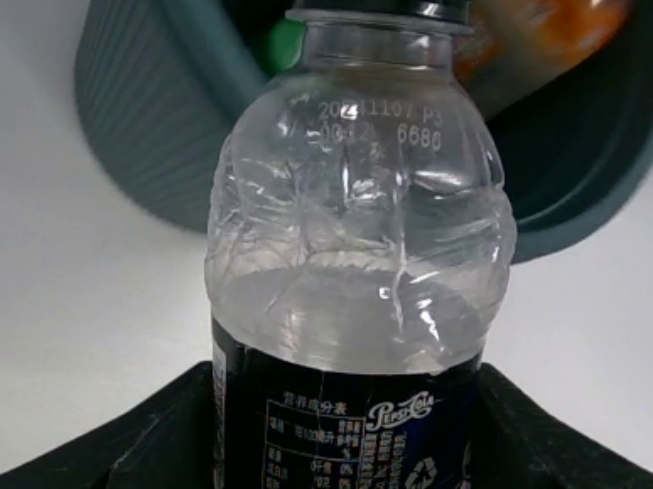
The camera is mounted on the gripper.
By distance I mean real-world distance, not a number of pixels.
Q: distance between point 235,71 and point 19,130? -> ~24.9 centimetres.
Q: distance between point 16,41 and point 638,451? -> ~61.2 centimetres.
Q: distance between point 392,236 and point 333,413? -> ~2.9 centimetres.
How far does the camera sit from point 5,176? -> ~36.6 centimetres.
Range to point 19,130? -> ~37.2 centimetres.
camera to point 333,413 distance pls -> ~10.1 centimetres.
